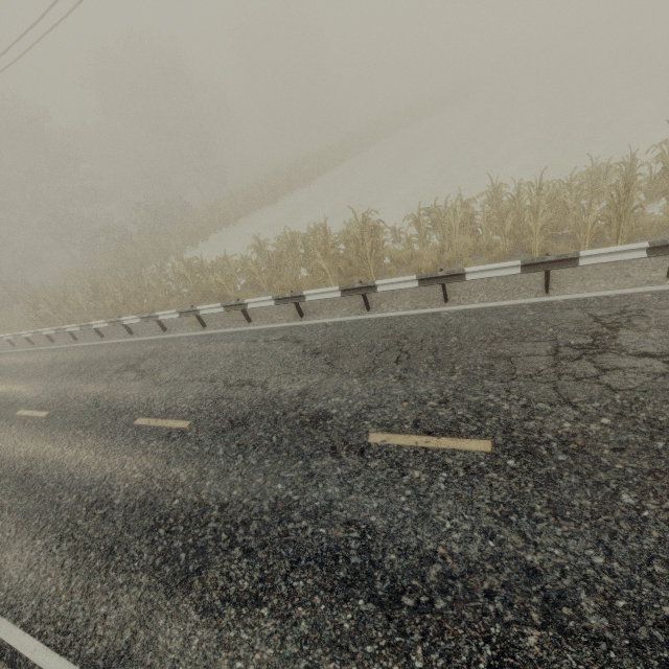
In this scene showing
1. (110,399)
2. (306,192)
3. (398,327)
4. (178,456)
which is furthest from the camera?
(306,192)

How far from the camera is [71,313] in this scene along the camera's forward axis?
643 inches

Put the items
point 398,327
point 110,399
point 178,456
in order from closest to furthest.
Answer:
point 178,456 < point 398,327 < point 110,399

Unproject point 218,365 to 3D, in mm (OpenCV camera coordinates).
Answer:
(-3024, 807, 8758)

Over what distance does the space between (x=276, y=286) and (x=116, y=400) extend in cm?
586

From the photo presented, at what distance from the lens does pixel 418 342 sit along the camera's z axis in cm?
687

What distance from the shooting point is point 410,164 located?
2461cm

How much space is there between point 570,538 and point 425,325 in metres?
4.47

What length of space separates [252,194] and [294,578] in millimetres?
27323

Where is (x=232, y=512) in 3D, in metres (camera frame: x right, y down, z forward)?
(-1.55, 2.71, 5.09)

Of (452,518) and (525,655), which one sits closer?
(525,655)

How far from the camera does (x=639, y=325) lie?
17.7 feet

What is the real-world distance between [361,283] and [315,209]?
57.0 ft

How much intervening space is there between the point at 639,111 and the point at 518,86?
82.4 feet

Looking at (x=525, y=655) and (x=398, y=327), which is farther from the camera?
(x=398, y=327)

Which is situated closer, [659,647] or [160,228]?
[659,647]

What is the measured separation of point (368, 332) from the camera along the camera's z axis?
7766 millimetres

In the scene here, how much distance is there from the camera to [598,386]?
187 inches

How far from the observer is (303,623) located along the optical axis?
3.71 metres

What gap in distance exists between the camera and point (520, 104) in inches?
1106

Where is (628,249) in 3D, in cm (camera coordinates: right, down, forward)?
(520, -150, 591)

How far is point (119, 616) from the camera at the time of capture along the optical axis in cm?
448
